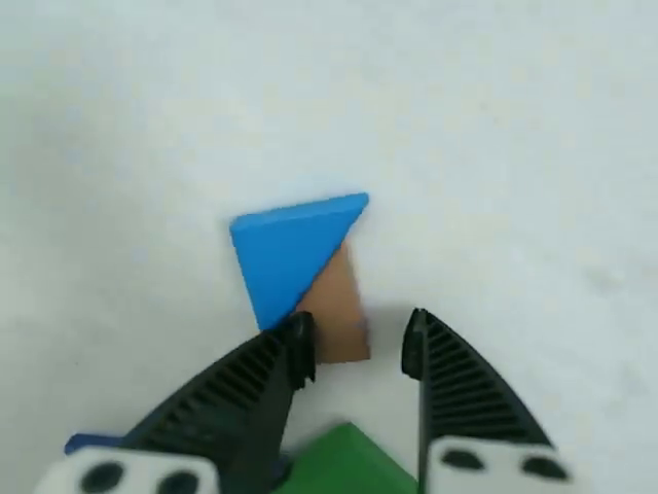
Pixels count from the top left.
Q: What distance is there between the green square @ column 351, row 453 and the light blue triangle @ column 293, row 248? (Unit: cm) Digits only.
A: 6.1
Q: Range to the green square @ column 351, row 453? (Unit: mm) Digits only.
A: 129
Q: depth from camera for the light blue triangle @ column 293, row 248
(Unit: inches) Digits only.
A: 4.4
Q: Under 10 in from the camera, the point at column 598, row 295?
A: Yes
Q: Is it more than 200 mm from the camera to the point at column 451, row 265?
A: No
